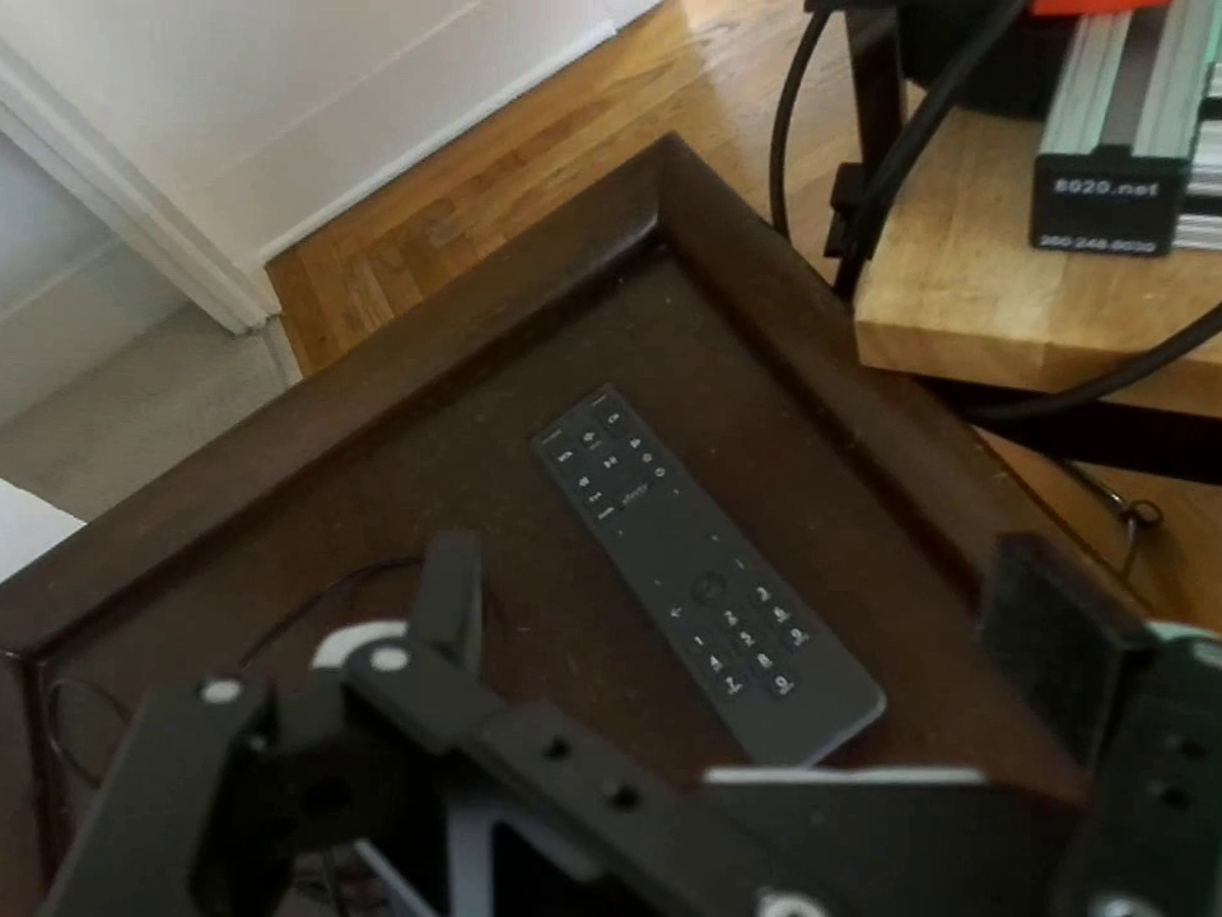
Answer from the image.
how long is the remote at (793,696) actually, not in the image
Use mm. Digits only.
160

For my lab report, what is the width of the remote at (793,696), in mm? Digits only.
43

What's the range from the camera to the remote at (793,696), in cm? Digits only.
30

